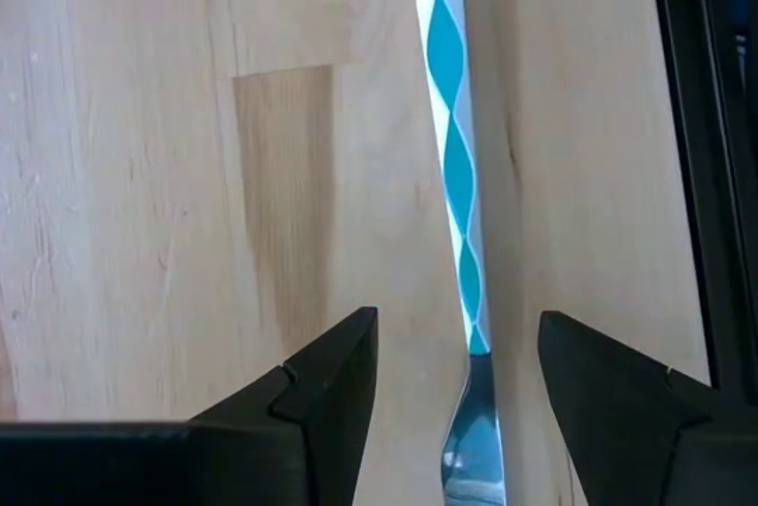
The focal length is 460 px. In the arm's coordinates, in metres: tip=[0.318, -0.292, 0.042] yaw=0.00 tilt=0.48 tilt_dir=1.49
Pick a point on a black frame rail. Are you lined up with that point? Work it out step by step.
Black frame rail: pixel (715, 211)
Spot straight below the gripper: (445, 333)
Offset right in the picture ≈ 0.082 m
Offset up in the picture ≈ 0.036 m
Picture right, in the arm's axes = (cos(yaw), sin(yaw)) = (cos(0.00), sin(0.00)) = (1.000, 0.000)
Picture up, in the arm's axes = (-sin(yaw), cos(yaw)) = (0.000, 1.000)
Move = offset right × picture right + offset up × picture up = 0.082 × (1.000, 0.000) + 0.036 × (0.000, 1.000) = (0.082, 0.036) m
Goal = tip + move = (0.318, -0.292) + (0.082, 0.036) = (0.400, -0.256) m
Distance to move = √(0.082² + 0.036²) = 0.090 m
Lined up (within 0.02 m)? 0.090 ≥ 0.02, so no
